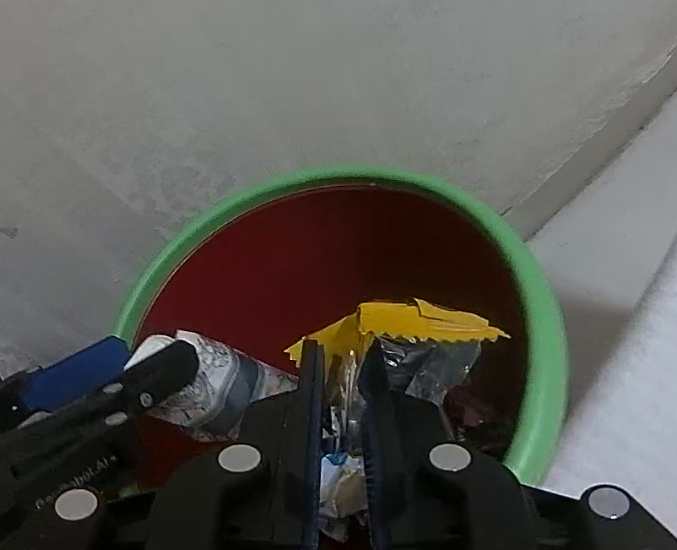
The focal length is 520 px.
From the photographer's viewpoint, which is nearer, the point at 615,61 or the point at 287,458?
the point at 287,458

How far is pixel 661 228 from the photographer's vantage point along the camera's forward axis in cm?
65.1

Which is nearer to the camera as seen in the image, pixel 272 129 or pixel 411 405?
pixel 411 405

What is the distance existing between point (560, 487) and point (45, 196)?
37.5cm

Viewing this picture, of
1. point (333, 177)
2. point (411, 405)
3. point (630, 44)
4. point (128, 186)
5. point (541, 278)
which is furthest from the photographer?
point (630, 44)

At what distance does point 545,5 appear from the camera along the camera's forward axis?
469 mm

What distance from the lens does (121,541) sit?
0.214 feet

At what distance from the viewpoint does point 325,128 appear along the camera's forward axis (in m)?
0.437

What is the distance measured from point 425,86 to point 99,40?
0.973 ft

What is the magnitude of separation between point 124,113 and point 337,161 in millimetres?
203

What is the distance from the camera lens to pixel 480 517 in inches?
2.56

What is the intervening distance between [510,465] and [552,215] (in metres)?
0.641

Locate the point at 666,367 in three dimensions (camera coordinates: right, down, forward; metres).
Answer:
(0.145, 0.044, 0.195)

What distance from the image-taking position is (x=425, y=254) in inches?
12.41

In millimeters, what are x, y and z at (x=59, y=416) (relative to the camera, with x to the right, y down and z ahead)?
(-87, 46, 142)

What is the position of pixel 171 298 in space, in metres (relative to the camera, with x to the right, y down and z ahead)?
(-0.104, 0.016, 0.313)

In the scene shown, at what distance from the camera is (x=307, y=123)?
42.4 centimetres

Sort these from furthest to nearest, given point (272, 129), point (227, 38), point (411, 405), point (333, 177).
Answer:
1. point (272, 129)
2. point (227, 38)
3. point (333, 177)
4. point (411, 405)

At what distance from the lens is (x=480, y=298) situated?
0.911ft

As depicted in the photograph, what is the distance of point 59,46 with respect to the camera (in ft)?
0.911

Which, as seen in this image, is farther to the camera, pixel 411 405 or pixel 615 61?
pixel 615 61

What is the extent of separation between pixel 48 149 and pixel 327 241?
0.688 ft

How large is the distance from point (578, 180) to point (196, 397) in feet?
2.237
